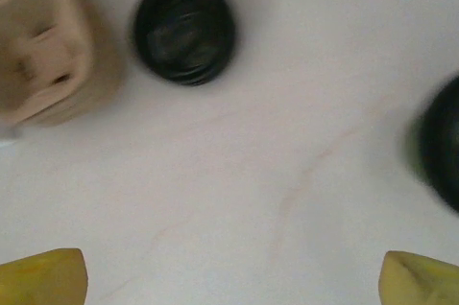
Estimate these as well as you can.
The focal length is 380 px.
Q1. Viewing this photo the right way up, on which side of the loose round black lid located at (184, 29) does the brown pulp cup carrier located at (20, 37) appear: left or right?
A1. left

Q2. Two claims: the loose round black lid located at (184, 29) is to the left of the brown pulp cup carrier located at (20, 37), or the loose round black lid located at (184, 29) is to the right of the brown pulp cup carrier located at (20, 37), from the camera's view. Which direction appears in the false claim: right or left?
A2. left

